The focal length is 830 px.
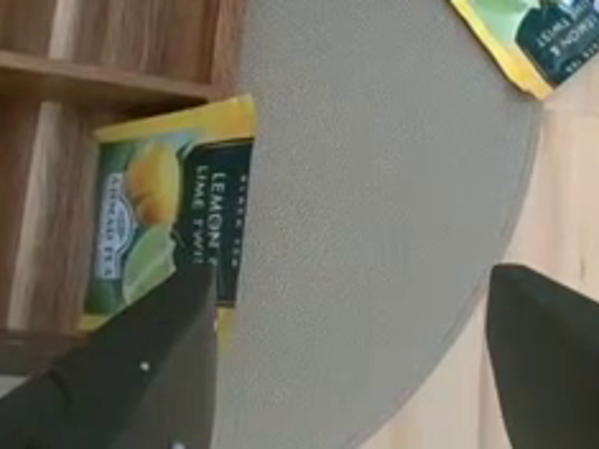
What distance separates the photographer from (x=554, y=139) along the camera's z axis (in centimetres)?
32.2

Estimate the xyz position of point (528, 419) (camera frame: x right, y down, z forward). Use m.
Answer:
(0.026, 0.022, 0.095)

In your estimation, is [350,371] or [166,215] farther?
[350,371]

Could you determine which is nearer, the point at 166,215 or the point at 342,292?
the point at 166,215

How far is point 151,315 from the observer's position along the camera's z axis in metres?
0.087

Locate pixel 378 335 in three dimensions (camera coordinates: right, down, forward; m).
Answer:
(0.028, 0.039, 0.298)

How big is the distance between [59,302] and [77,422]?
0.206 meters

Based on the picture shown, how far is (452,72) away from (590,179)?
0.070 m

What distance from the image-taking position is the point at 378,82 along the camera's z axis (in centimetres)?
30.3

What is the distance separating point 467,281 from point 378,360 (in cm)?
4.5

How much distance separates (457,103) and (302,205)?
73mm

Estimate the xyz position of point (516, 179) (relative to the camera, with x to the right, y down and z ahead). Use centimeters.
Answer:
(8.2, -1.7, 31.6)

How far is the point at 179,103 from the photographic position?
24.3 centimetres

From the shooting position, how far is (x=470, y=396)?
30.6cm

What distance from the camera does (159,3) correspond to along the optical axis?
27.6 cm

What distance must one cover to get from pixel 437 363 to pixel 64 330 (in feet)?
0.429

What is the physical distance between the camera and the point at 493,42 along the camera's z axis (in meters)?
0.313

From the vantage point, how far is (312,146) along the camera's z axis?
296 mm

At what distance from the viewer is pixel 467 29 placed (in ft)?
1.031

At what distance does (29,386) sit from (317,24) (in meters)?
0.245
